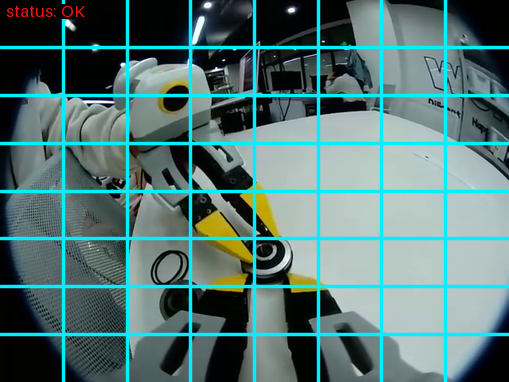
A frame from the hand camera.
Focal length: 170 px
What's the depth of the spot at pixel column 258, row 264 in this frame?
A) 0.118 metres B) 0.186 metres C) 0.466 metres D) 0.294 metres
A) 0.118 metres
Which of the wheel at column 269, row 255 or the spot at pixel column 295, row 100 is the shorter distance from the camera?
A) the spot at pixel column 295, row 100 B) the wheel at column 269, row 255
B) the wheel at column 269, row 255
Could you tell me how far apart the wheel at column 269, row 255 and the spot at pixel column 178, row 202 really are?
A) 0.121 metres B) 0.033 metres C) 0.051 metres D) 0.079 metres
D) 0.079 metres
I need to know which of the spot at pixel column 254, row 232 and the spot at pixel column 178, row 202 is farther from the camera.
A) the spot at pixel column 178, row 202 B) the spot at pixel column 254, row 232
B) the spot at pixel column 254, row 232
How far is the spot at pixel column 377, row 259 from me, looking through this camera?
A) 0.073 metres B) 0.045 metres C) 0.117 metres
C) 0.117 metres
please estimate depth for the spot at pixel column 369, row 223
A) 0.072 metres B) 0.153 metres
B) 0.153 metres
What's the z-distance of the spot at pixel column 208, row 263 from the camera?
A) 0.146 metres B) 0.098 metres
A) 0.146 metres
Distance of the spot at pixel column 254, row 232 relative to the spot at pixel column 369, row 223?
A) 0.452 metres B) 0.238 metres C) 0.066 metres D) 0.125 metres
D) 0.125 metres
